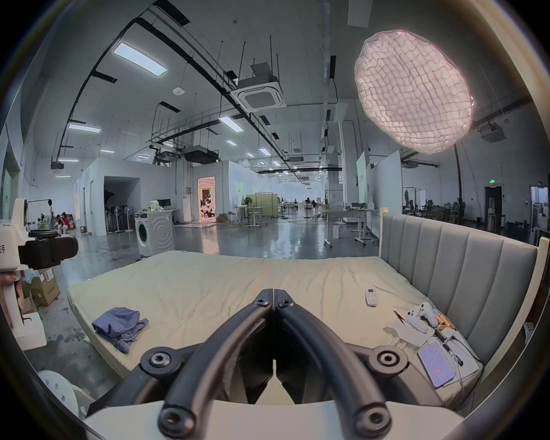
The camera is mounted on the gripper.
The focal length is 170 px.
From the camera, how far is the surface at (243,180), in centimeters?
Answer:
796.1
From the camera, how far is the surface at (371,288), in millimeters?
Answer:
708
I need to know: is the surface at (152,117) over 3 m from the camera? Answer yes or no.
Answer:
Yes.
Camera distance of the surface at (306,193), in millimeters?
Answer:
7480
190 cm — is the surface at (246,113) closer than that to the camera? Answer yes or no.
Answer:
No.
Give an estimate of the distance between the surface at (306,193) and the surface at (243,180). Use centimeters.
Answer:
317.4
